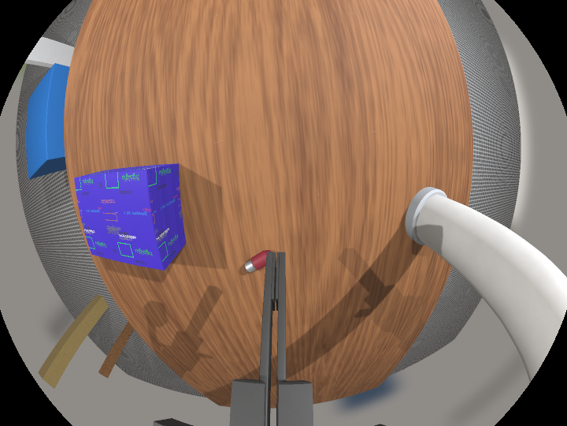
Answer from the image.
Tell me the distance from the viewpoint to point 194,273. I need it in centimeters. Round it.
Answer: It's about 24 centimeters away.
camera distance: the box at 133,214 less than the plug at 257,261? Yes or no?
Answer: yes
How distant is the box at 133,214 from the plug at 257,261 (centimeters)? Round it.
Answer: Close to 15 centimeters.
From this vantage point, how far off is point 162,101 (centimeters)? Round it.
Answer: It's 16 centimeters away.
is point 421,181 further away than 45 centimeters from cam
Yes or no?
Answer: no
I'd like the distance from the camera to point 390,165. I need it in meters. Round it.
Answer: About 0.21 meters.
